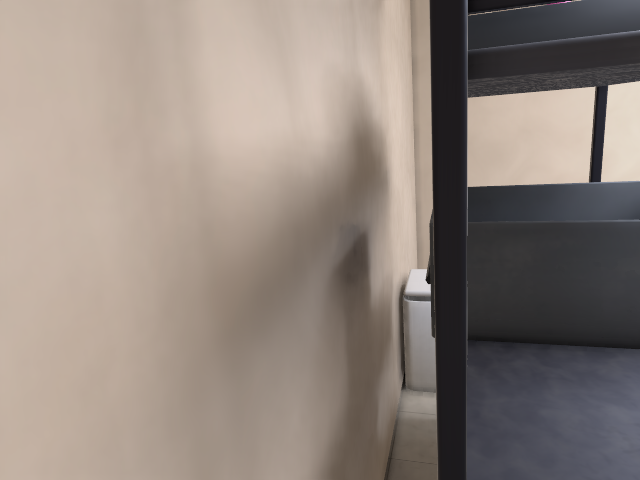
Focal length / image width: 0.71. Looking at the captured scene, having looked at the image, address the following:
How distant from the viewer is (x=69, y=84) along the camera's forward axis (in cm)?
34.3

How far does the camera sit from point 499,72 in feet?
1.549

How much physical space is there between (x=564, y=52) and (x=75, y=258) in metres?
0.480

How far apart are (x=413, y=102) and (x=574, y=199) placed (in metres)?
1.996

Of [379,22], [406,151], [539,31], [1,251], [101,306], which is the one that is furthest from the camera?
[406,151]

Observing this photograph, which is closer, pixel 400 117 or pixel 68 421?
pixel 68 421

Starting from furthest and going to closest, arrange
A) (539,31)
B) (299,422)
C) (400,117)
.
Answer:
1. (400,117)
2. (539,31)
3. (299,422)

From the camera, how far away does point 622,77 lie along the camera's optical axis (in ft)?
2.715

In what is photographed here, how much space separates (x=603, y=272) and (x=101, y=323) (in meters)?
0.949

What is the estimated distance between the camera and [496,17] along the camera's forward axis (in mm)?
1028

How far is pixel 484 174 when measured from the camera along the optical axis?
3.164 m

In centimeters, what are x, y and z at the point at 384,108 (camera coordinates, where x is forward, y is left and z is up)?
(188.2, -26.4, 53.8)

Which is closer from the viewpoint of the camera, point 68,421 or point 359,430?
point 68,421

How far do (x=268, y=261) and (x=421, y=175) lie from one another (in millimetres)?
2741

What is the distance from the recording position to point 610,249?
929 millimetres

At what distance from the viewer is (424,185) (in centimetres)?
329.4

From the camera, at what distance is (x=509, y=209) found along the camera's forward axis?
1.404 metres

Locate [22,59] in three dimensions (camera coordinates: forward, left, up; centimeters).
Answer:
(30.6, 19.8, 12.0)

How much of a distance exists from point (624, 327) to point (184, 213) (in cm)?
93.6

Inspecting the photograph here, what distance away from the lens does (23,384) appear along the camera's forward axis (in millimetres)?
305

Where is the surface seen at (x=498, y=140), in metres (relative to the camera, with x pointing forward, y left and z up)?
(3.082, -1.195, 0.666)

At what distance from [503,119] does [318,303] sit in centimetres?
257.9
